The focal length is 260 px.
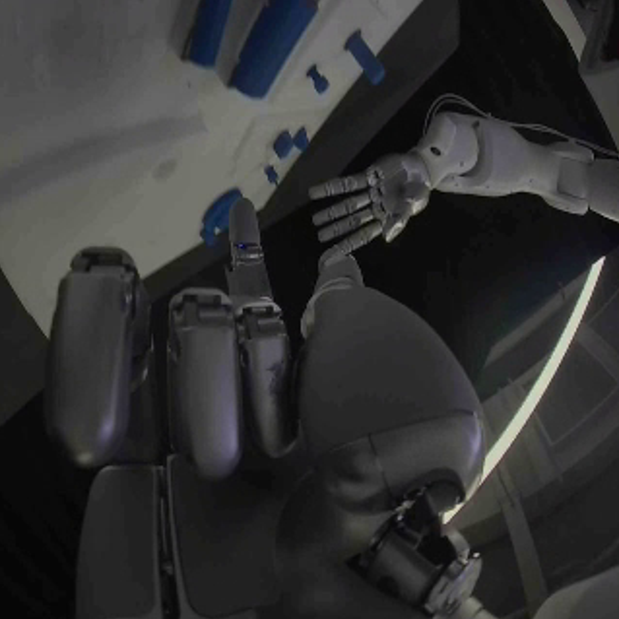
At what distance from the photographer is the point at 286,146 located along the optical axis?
277 millimetres

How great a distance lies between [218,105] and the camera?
0.562ft

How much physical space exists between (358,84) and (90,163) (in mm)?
354

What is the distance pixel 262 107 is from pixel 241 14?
0.114 metres

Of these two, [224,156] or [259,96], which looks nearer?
[259,96]

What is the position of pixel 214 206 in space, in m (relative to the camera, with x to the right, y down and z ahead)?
(-0.123, -0.105, 0.313)

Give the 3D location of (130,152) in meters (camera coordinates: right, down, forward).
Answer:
(-0.122, -0.083, 0.139)

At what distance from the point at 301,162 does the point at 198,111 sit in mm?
304

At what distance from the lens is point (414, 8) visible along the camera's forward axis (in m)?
0.221

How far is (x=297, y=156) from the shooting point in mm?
406

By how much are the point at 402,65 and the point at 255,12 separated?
15.61 inches

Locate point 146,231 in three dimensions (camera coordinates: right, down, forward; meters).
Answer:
(-0.171, -0.062, 0.236)

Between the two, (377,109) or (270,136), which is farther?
(377,109)

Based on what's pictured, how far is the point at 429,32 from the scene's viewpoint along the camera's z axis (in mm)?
311

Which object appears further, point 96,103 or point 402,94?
point 402,94

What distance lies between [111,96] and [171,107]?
0.048 m

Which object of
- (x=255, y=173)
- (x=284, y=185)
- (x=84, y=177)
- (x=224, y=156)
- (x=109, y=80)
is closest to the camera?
(x=109, y=80)

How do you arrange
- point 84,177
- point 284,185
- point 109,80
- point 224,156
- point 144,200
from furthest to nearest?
1. point 284,185
2. point 224,156
3. point 144,200
4. point 84,177
5. point 109,80

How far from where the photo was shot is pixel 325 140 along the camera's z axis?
0.434m

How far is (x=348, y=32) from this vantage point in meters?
0.183

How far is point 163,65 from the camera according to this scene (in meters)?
0.106

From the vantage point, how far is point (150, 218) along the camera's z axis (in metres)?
0.223

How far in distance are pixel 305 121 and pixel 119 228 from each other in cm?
24.2
